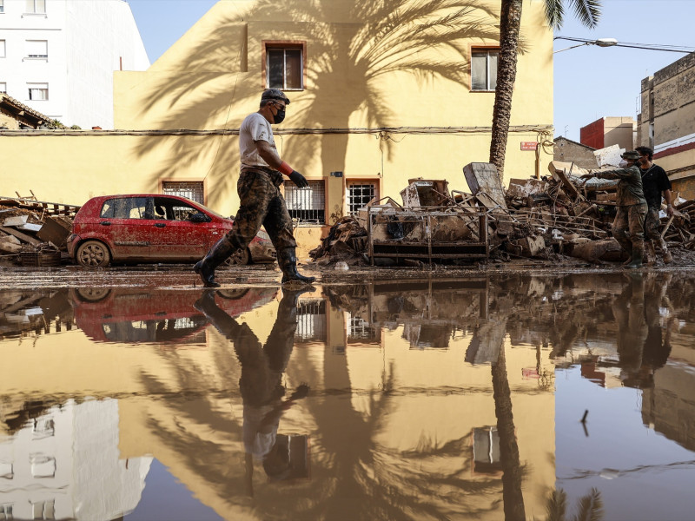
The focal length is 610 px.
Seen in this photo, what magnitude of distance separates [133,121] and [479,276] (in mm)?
14480

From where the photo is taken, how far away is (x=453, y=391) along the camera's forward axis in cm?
245

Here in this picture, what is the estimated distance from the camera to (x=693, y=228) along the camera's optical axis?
47.4 ft

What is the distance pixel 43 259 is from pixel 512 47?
1296 centimetres

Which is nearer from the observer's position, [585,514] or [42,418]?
[585,514]

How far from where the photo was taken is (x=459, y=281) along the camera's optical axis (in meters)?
7.87

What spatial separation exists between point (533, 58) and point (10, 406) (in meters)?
20.2

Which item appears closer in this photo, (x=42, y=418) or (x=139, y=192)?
(x=42, y=418)

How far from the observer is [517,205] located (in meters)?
14.1

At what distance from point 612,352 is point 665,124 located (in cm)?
4410

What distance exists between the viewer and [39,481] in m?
1.62

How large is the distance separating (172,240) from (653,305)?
32.6ft

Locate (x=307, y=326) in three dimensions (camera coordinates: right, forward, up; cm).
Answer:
(-27, 423, -45)

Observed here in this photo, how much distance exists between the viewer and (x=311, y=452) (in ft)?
5.90

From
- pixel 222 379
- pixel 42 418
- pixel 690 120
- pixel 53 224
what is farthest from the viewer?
pixel 690 120

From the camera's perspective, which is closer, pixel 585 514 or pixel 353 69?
pixel 585 514

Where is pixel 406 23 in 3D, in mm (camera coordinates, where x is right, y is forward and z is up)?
(1861, 19438, 7512)

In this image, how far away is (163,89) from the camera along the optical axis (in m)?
19.5

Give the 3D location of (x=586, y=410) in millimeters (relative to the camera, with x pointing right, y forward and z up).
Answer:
(866, 2217, -542)

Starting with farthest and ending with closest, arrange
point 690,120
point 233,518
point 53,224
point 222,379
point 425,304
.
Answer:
point 690,120, point 53,224, point 425,304, point 222,379, point 233,518

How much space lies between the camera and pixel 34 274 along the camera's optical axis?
10.5m

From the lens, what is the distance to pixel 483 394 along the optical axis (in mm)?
2391

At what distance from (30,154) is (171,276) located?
12579mm
